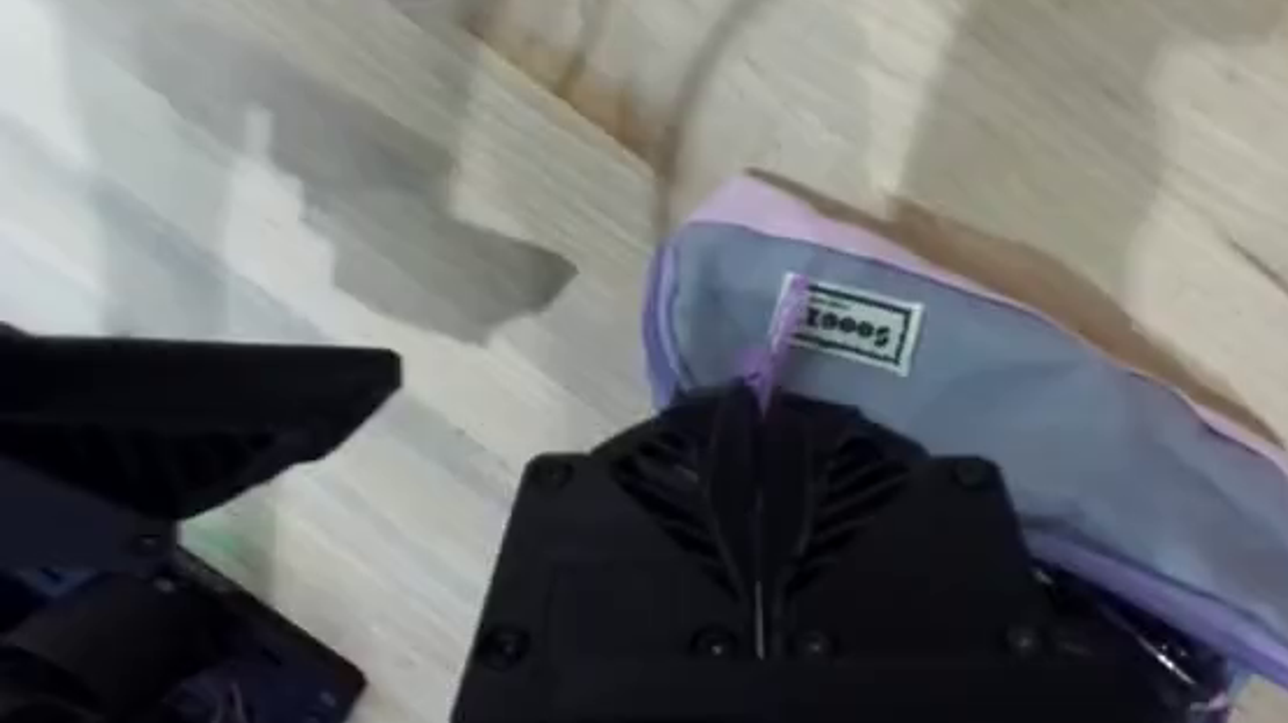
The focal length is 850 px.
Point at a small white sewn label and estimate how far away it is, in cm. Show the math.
Position in the image: (861, 324)
Edge pixels: (839, 353), (854, 290)
Size in the image = sqrt((854 - 839)^2 + (353 - 290)^2) = 65 px
Actual size: about 1.8 cm
Distance from the camera = focal length * actual size / size in the image = 850 * 1.8 / 65 = 23.5 cm
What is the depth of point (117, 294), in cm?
35.1
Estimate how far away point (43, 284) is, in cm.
35.7
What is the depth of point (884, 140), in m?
0.266
